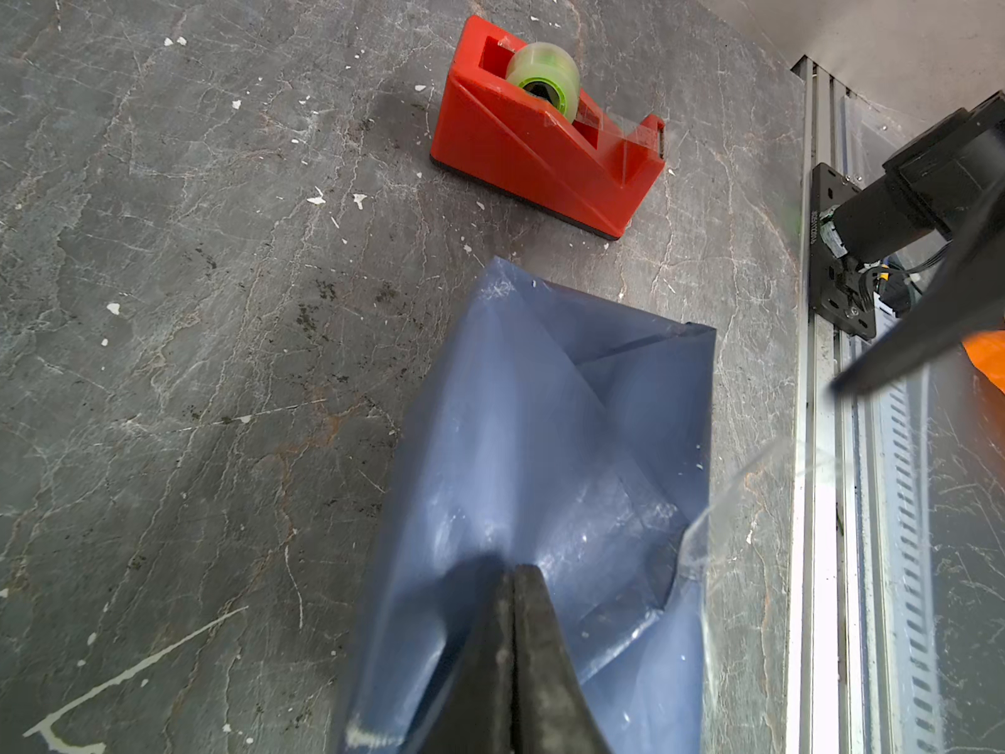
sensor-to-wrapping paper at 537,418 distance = 10 cm
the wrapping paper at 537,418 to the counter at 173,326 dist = 20 cm
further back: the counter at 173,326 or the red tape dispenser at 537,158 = the red tape dispenser
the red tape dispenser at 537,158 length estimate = 14 cm
